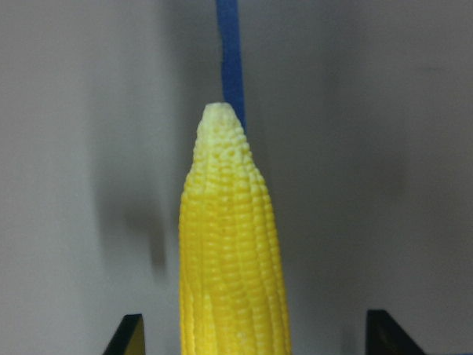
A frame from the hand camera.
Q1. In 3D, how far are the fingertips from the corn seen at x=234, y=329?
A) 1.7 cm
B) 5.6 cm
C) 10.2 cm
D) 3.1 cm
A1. D

